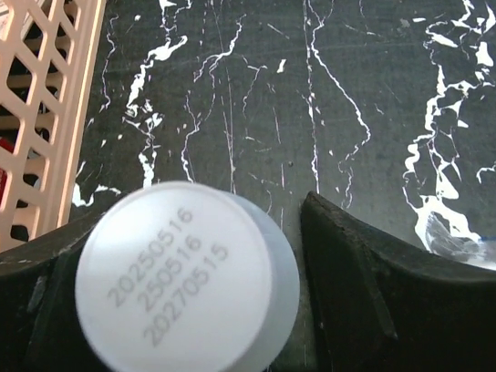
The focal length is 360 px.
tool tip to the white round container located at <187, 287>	8 centimetres.
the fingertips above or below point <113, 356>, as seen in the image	Above.
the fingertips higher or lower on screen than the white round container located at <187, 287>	Higher.
